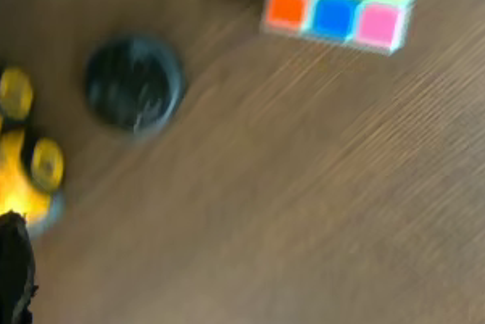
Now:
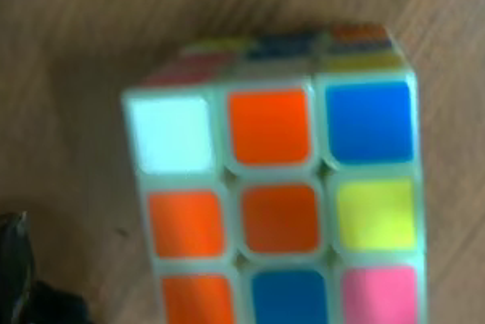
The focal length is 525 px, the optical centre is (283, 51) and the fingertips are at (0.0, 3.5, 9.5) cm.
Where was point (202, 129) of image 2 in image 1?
out of view
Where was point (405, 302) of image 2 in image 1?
[389, 27]
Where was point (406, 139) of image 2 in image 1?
out of view
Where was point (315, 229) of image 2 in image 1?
out of view
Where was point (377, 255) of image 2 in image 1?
out of view
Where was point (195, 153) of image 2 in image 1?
out of view
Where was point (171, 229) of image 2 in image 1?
out of view
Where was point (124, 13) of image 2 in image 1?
out of view
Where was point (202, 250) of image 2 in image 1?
out of view
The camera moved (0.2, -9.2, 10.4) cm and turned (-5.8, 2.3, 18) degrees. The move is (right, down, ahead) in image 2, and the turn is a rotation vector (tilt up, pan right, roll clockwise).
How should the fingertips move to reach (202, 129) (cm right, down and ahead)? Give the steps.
In image 1: out of view, so can't triangulate
Estimated depth ≈ 10.2 cm
Right of the camera = (x - centre x) × depth / focal length = (202 - 283) × 10.2 / 525 = -1.6 cm
Down from the camera = (y - centre y) × depth / focal length = (129 - 51) × 10.2 / 525 = 1.5 cm
Offset = (right, down, depth) - fingertips = (-1.6, 1.5, 10.2) - (0.0, 3.5, 9.5) = (-1.6, -2.0, 0.7) cm
Is that point where the fingertips would close? maybe
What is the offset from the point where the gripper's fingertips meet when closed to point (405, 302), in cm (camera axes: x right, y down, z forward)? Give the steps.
In image 1: (389, 27)
Lens distortion: small
With the camera's turn undone = (389, 27) rotated by (5.8, -2.3, -18) degrees = (348, -54)
Shift in y = -54 - 302 = -356 px
Pixels from centre = -54 - 51 = -105 px
Depth = (focal length × move down - pixels from centre × move ahead) / shift = (525 × (-9.2) - (-105) × 10.4) / (-356) = (-4830 - (-1092)) / (-356) = -3738 / (-356) = 10.5 cm
Right of the camera = (x - centre x) × depth / focal length = (405 - 283) × 10.5 / 525 = 2.4 cm
Down from the camera = (y - centre y) × depth / focal length = (302 - 51) × 10.5 / 525 = 5.0 cm
Offset = (right, down, depth) - fingertips = (2.4, 5.0, 10.5) - (0.0, 3.5, 9.5) = (2.4, 1.5, 1.0) cm
Is that point where the fingertips would close? no
